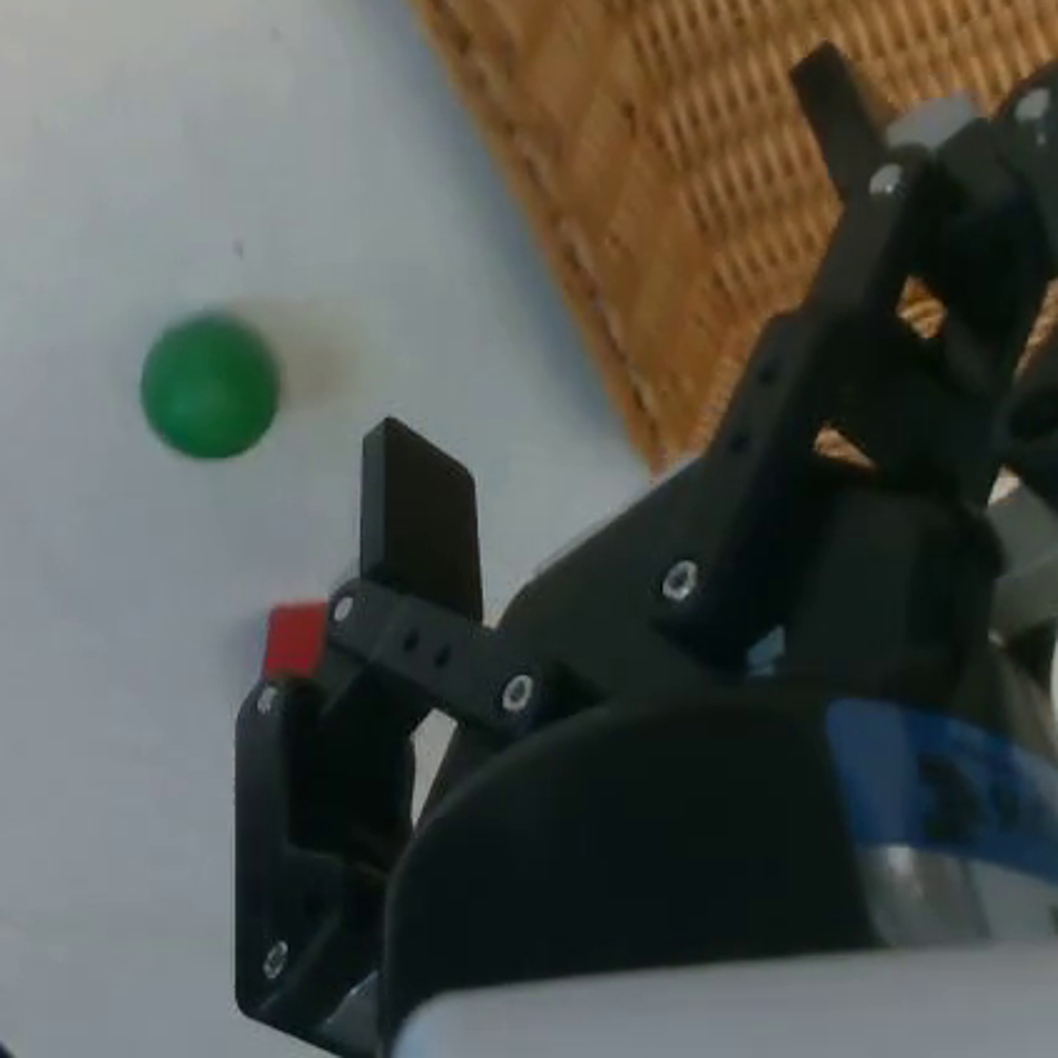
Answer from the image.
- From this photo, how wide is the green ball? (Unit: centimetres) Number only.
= 4.1
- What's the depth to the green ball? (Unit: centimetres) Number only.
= 44.8
